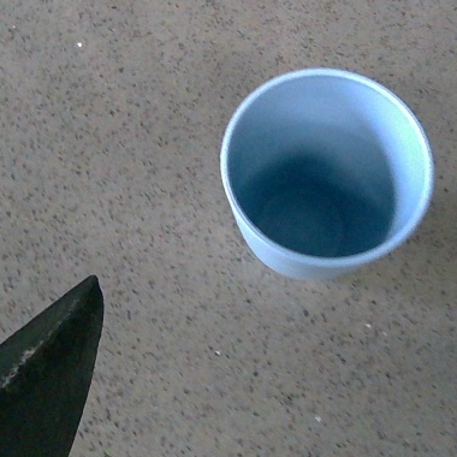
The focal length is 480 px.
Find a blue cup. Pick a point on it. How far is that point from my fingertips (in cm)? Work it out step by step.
Where the fingertips would meet: at (293, 294), depth ≈ 10.2 cm
Blue cup: at (327, 159), depth ≈ 25.1 cm
Forward = object depth - fingertip depth = 25.1 - 10.2 = 14.9 cm
Right of the fingertips ≈ 3.1 cm
Down from the fingertips ≈ -3.9 cm
Distance = sqrt(forward^2 + right^2 + down^2) = sqrt(14.9^2 + 3.1^2 + (-3.9)^2) = 15.7 cm
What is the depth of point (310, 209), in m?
0.279
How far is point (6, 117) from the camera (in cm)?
30.3
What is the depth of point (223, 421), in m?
0.241
